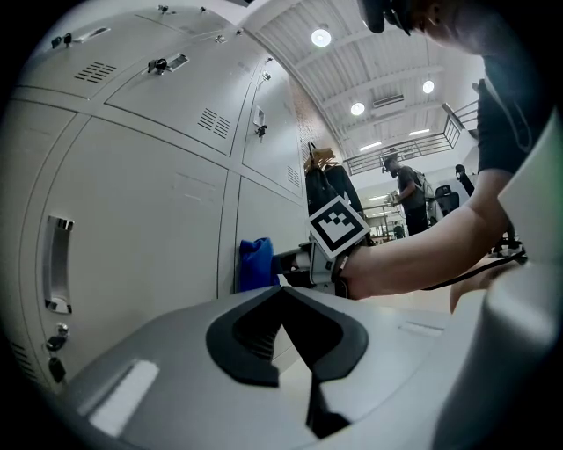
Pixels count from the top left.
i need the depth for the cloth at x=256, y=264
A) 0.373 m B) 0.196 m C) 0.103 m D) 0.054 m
B)

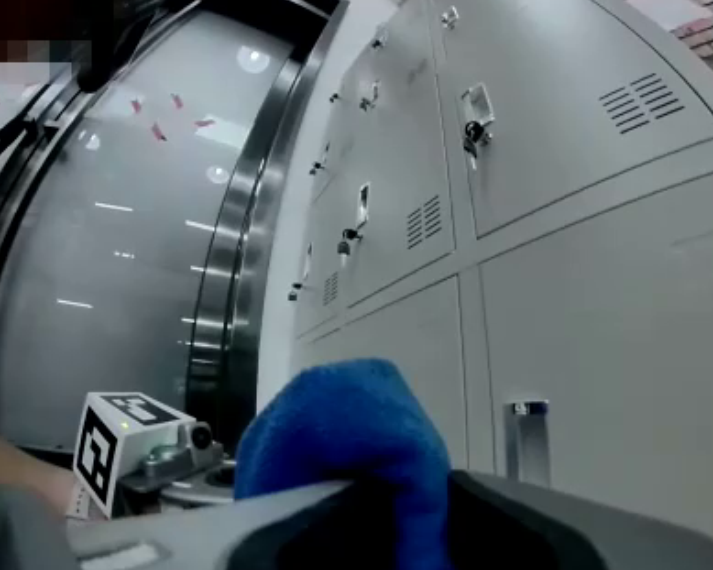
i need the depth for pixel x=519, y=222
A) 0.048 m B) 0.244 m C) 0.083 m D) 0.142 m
B)

